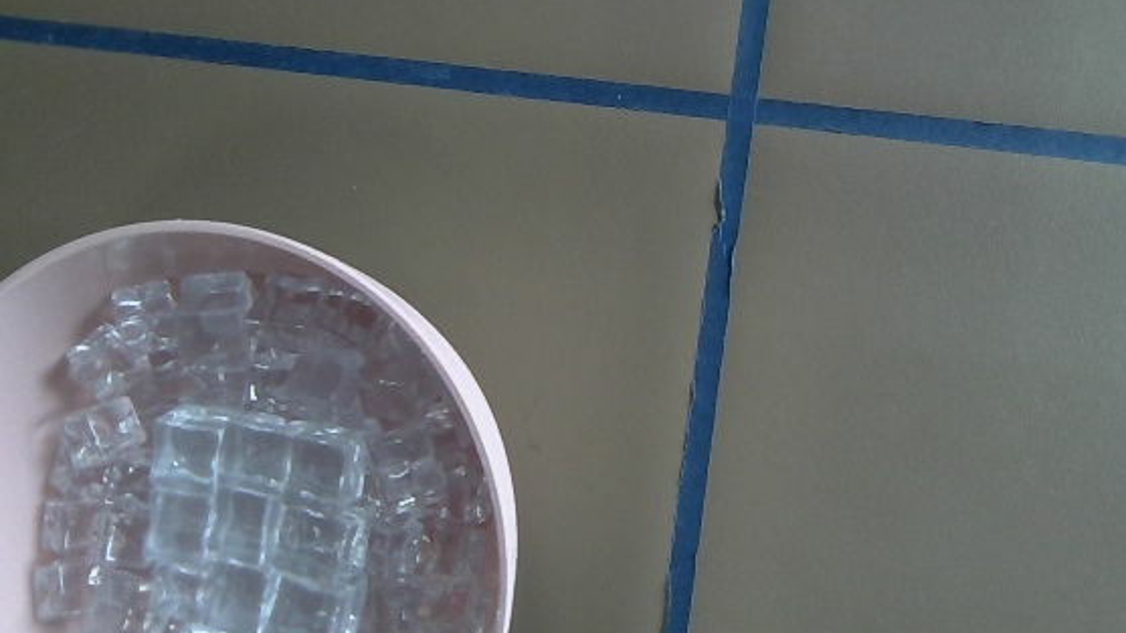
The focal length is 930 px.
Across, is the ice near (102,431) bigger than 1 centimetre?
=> yes
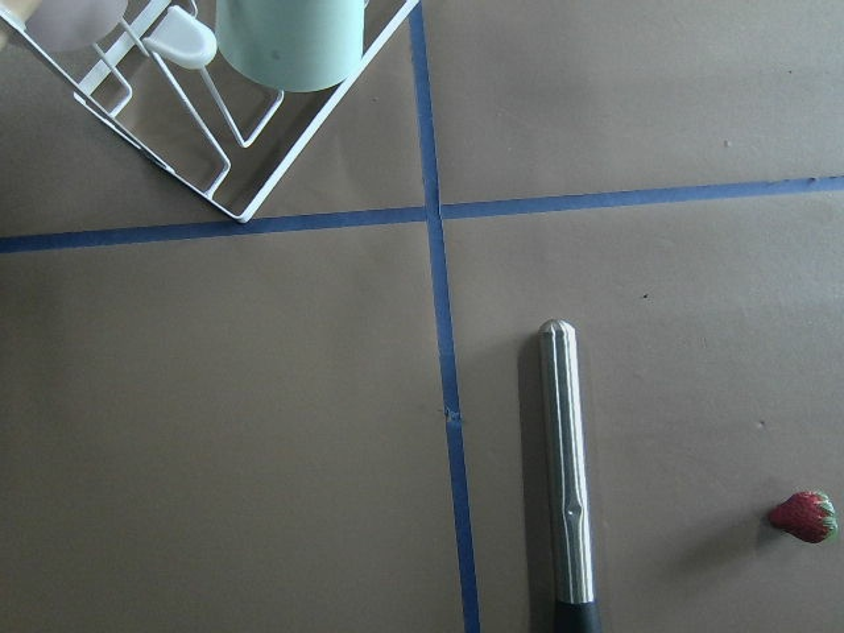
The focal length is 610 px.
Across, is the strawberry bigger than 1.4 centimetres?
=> yes
